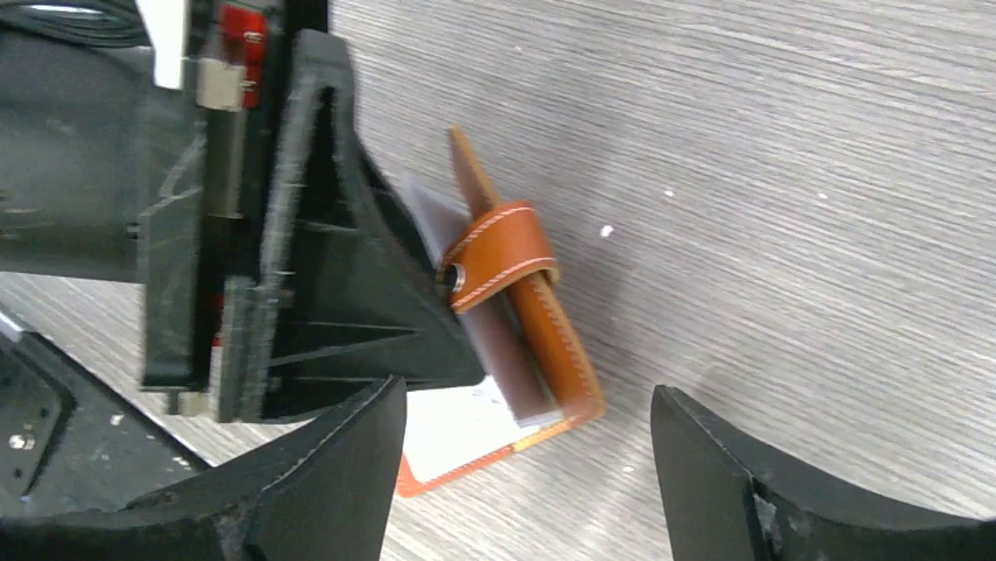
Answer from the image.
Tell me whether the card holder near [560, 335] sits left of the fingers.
nope
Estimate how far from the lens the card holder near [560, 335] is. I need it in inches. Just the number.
7.2
